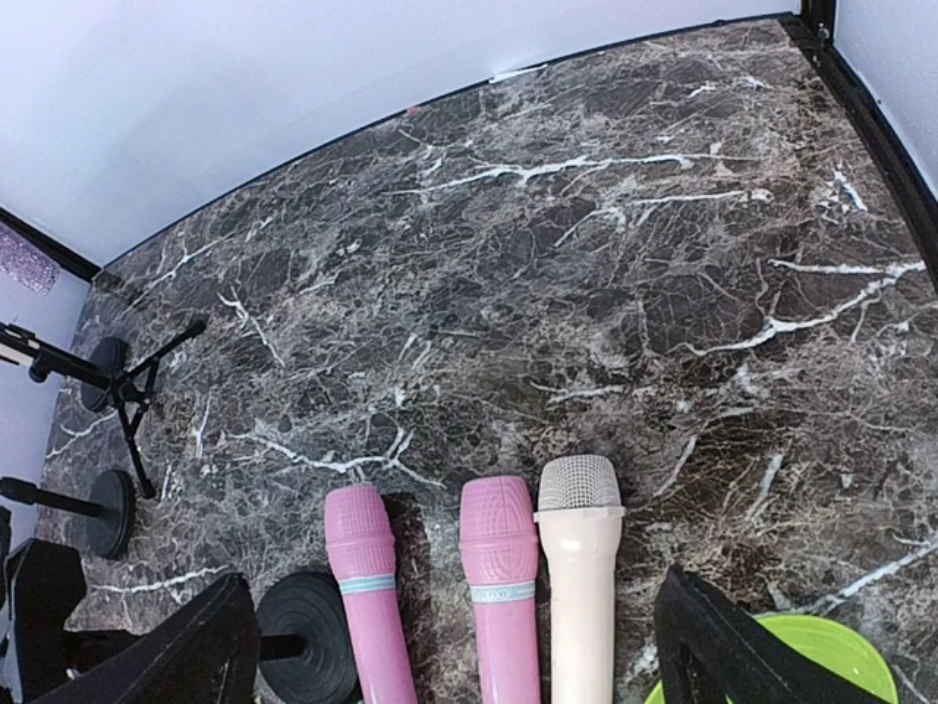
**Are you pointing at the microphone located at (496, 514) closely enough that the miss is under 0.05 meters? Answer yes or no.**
No.

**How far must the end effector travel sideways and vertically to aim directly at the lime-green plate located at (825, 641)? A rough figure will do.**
0.19 meters to the right / 0.12 meters down.

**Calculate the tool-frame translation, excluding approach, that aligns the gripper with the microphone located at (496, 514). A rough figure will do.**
0.02 meters to the right / 0.10 meters down.

